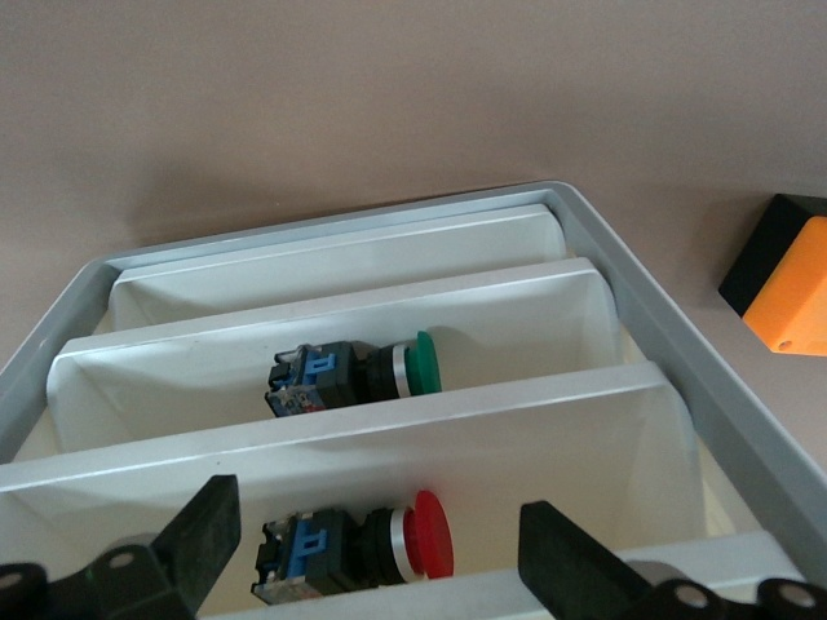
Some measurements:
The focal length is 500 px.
Would the drawer at [388, 446] remain out ahead of the end effector after it moves 5 cm forward? Return a boolean.

False

